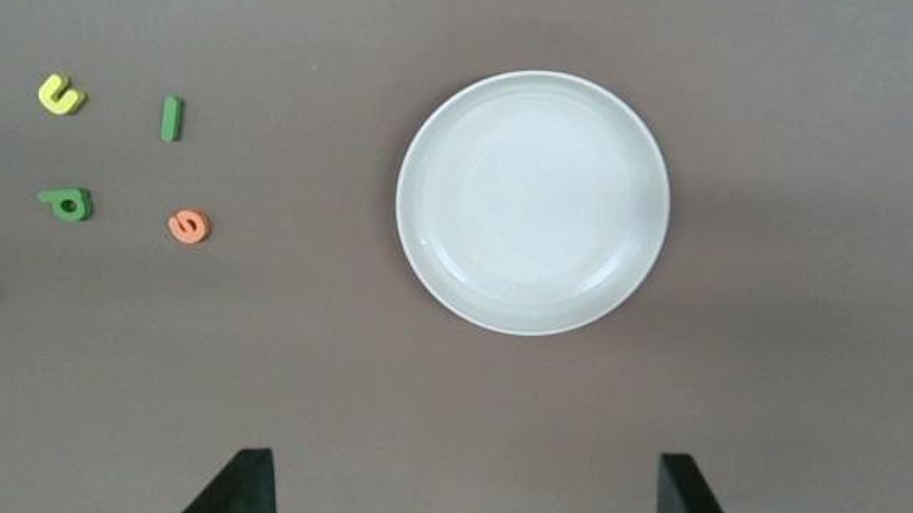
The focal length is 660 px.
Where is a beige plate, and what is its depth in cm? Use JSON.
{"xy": [532, 203], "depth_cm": 49.5}
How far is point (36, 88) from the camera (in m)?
0.469
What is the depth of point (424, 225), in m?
0.490
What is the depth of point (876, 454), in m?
0.563
